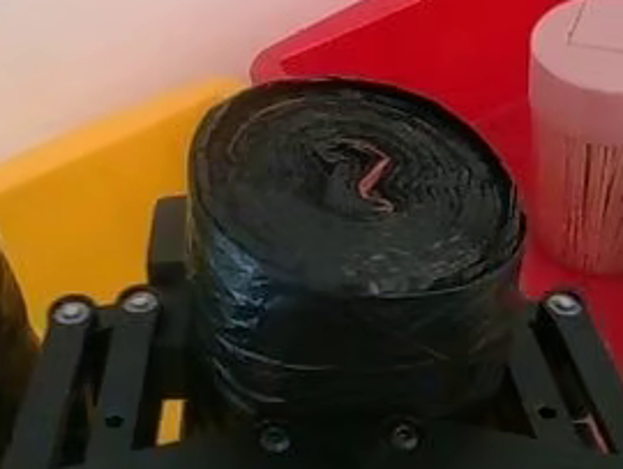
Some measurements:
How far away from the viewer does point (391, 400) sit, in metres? Approximately 0.129 metres.
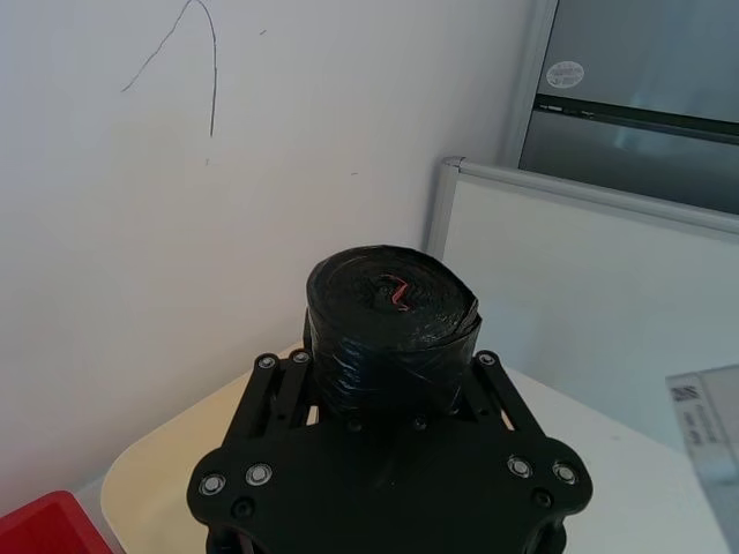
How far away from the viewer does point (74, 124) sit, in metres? Approximately 0.317 metres.
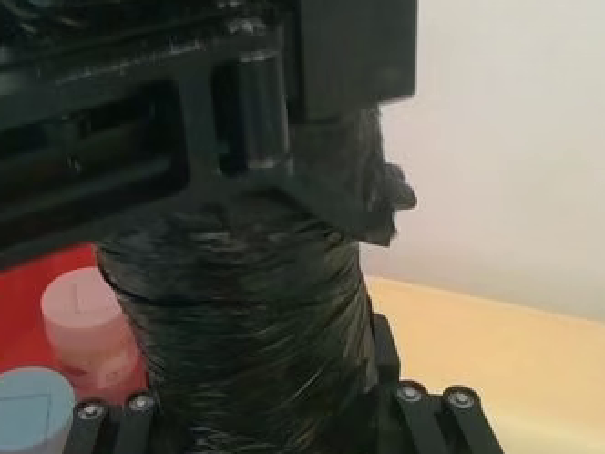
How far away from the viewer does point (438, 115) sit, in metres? Approximately 0.429 metres.
